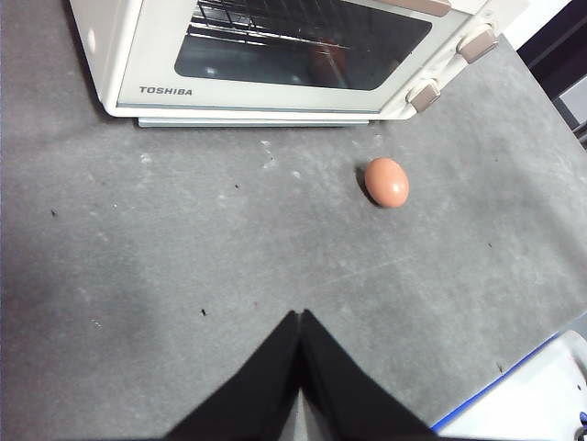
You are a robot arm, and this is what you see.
Query: Could you tell me how far to the left or right the egg at (386, 179) is from the fingers?
Result: I need to move sideways to line up with the egg at (386, 179), and the move is 9.1 centimeters to the right.
Query: How far is it, along the gripper's heading, from the fingertips to the egg at (386, 179)?
Result: In the gripper's forward direction, the gap from the tips to the egg at (386, 179) measures 32.8 centimeters.
Query: Report the horizontal and vertical correction that brings the gripper in line with the cream TOSHIBA toaster oven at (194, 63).
Result: To point right at the cream TOSHIBA toaster oven, I need to shift 7.8 centimeters to the left and 7.1 centimeters up.
Query: Tool tip moves 48 centimeters along its heading. Still short of the cream TOSHIBA toaster oven afterwards?
Result: no
